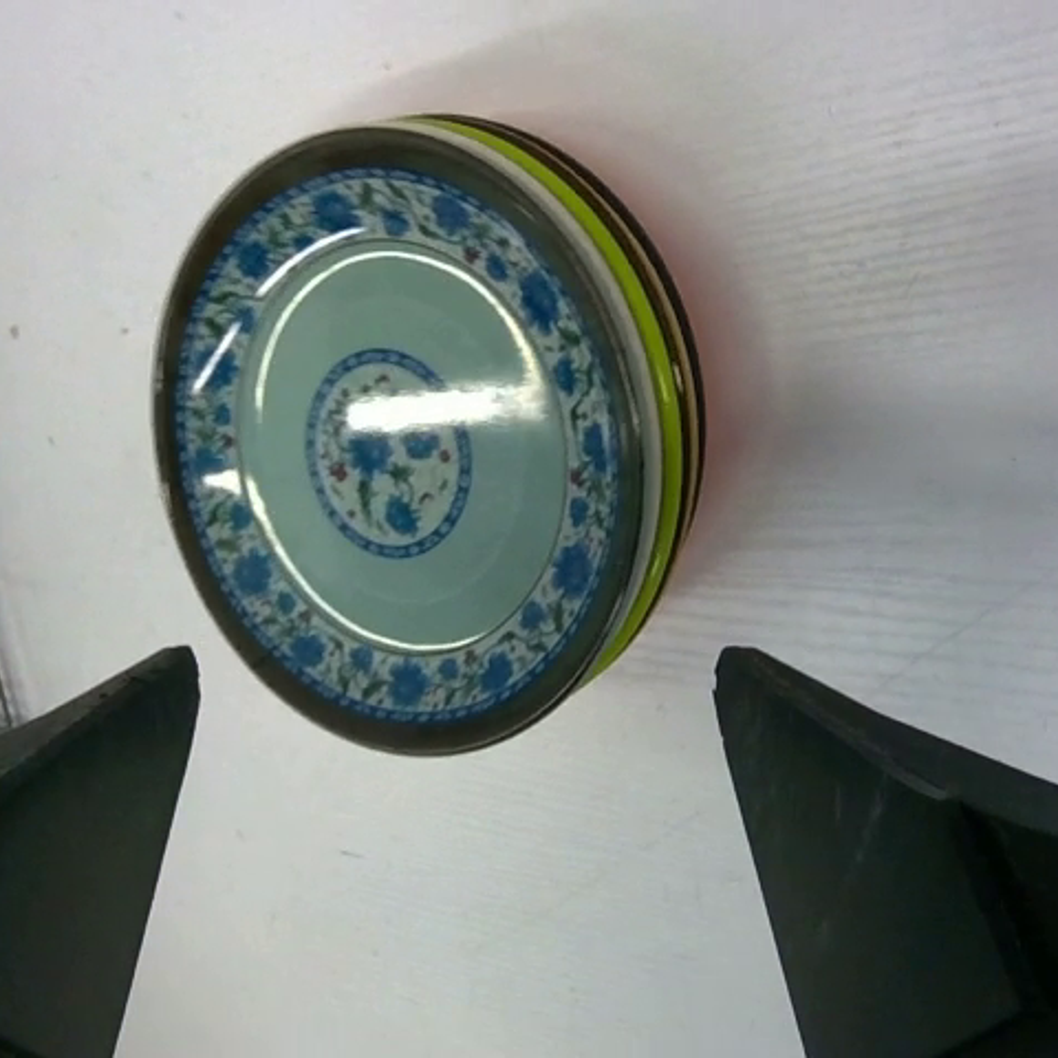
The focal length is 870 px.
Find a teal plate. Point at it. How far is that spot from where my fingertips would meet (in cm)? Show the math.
Where the fingertips would meet: pixel (451, 671), depth ≈ 14.9 cm
Teal plate: pixel (400, 457), depth ≈ 22.0 cm
Ahead = object depth - fingertip depth = 22.0 - 14.9 = 7.1 cm
Right of the fingertips ≈ -1.4 cm
Down from the fingertips ≈ -4.3 cm
Total distance = sqrt(ahead^2 + right^2 + down^2) = sqrt(7.1^2 + (-1.4)^2 + (-4.3)^2) = 8.4 cm
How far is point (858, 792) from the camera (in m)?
0.096
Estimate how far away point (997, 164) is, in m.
0.171
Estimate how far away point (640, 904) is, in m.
0.265
